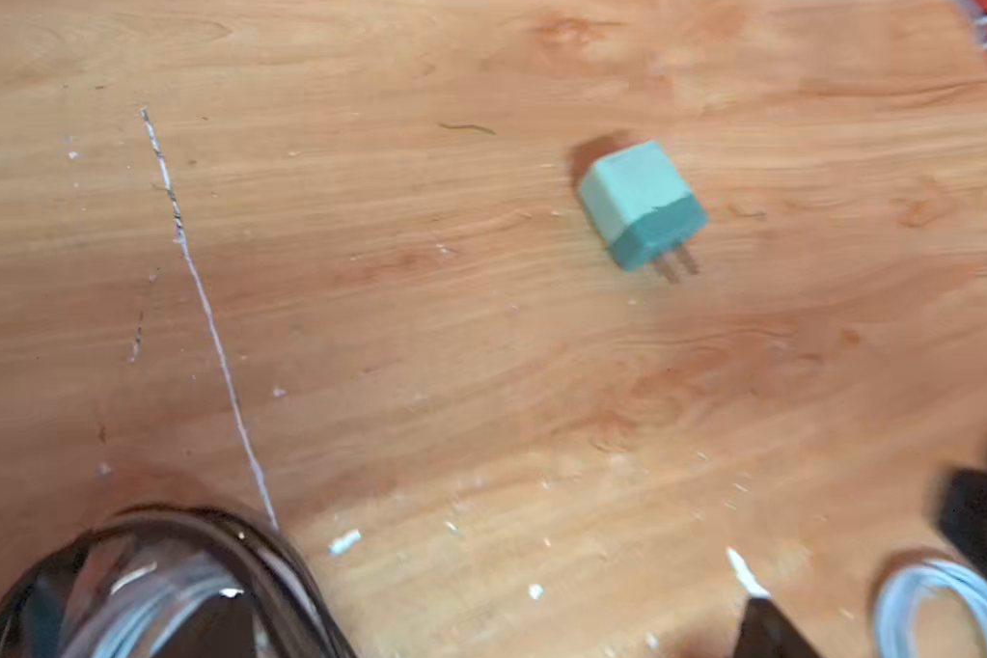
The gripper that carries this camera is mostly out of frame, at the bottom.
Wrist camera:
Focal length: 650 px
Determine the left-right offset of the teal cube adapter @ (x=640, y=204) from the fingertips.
right 6.1 centimeters

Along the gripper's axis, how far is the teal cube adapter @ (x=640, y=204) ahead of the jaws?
20.0 centimeters

